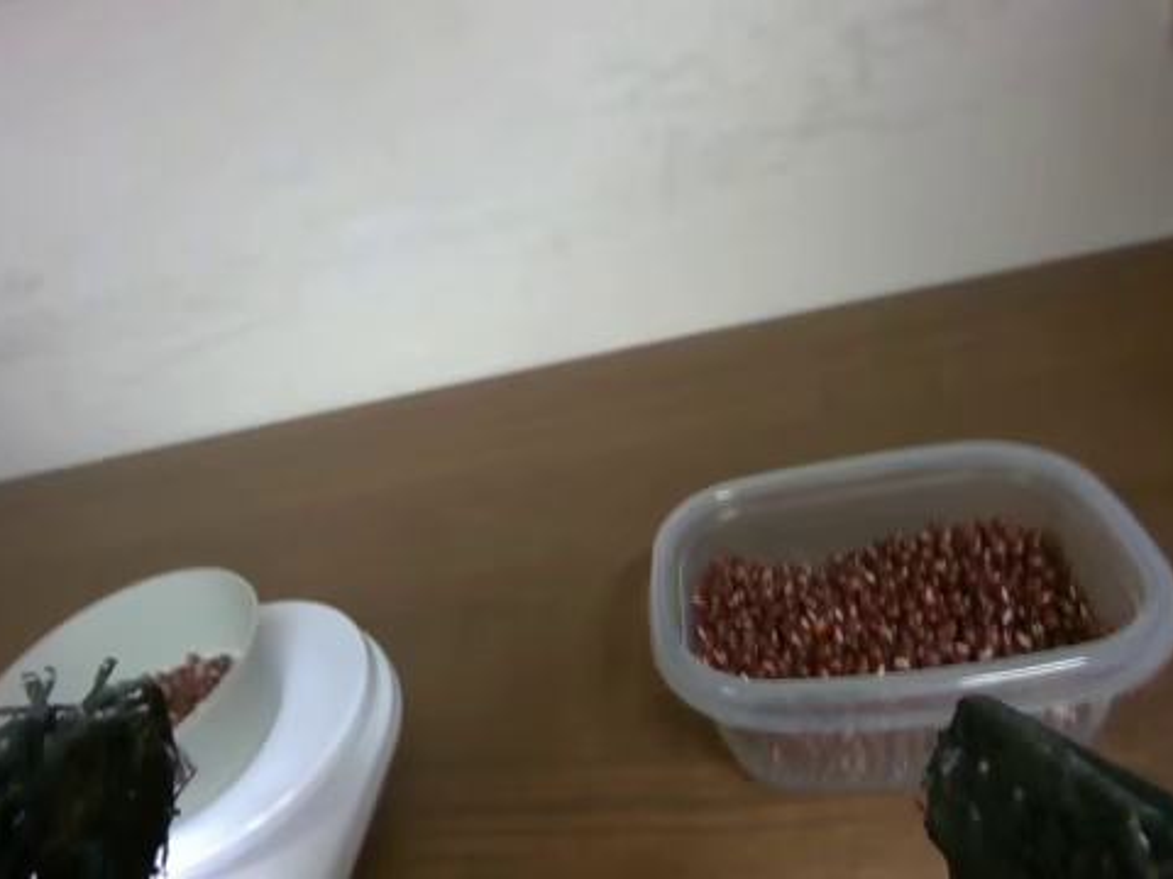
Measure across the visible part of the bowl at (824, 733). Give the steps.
True size ≈ 15.9 cm
Edge pixels: (656, 664), (1170, 568)
Apparent size = sqrt((1170 - 656)^2 + (664 - 568)^2) = 523 px
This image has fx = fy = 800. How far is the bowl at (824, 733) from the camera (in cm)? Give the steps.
Depth = focal length * true size / apparent size = 800 * 15.9 / 523 = 24.3 cm
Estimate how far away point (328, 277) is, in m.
0.638
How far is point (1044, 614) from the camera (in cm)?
27.3
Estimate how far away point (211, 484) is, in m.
0.636
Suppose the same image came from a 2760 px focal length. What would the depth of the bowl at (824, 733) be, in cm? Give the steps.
Depth = focal length * true size / apparent size = 2760 * 15.9 / 523 = 83.9 cm
